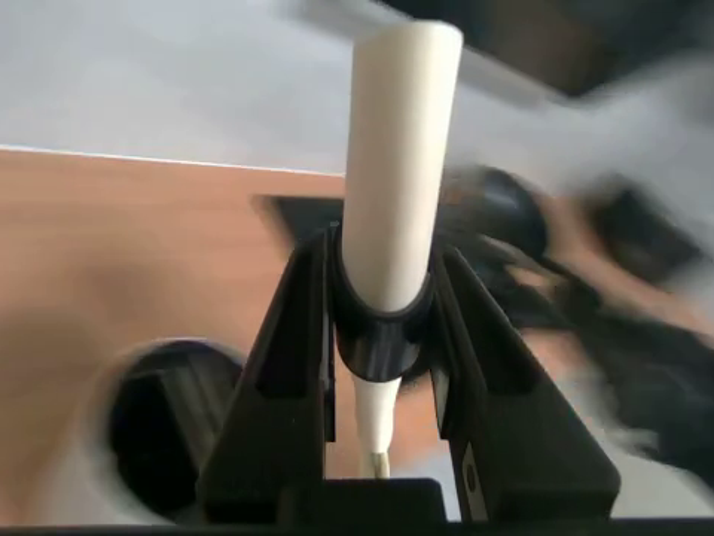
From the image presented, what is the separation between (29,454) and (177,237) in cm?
34.8

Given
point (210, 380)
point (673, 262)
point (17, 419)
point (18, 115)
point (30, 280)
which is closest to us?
point (210, 380)

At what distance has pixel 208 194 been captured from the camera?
2.614 ft

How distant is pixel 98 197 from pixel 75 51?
18.5 cm

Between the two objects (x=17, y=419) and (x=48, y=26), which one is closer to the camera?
(x=17, y=419)

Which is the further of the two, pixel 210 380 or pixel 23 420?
pixel 23 420

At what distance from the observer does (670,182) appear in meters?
1.492

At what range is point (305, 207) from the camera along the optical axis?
93.8 cm

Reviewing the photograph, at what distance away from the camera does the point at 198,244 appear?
719 millimetres

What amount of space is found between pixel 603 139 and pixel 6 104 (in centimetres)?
152.7

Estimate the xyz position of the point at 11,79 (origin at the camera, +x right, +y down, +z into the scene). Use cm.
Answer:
(-43.6, -23.8, 58.9)

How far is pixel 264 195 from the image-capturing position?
2.904 ft

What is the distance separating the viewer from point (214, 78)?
744 millimetres

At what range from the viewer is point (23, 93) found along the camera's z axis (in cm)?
61.1

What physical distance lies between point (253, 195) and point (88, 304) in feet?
1.251

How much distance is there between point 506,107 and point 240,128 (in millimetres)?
600

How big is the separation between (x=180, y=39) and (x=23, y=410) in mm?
506

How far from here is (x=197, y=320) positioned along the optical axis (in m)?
0.638

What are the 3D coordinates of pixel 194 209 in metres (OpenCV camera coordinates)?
(-0.258, -0.092, 0.754)

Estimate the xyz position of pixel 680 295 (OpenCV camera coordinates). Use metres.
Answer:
(1.166, 0.100, 1.762)

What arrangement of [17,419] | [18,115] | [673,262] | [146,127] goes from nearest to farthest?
[17,419] → [18,115] → [146,127] → [673,262]

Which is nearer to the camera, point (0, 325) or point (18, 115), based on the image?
point (0, 325)

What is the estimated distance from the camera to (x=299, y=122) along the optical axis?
90.3cm
